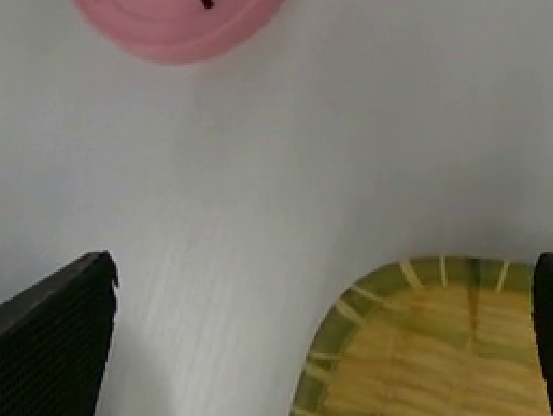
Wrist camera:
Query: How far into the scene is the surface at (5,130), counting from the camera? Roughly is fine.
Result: Approximately 44 cm.
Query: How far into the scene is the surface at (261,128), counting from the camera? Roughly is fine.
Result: Approximately 39 cm.
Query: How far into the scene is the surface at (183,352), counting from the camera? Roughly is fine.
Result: Approximately 39 cm.
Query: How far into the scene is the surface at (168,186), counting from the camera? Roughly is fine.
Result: Approximately 40 cm.
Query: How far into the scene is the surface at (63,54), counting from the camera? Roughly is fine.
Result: Approximately 44 cm.
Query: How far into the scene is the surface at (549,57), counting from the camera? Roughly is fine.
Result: Approximately 35 cm.
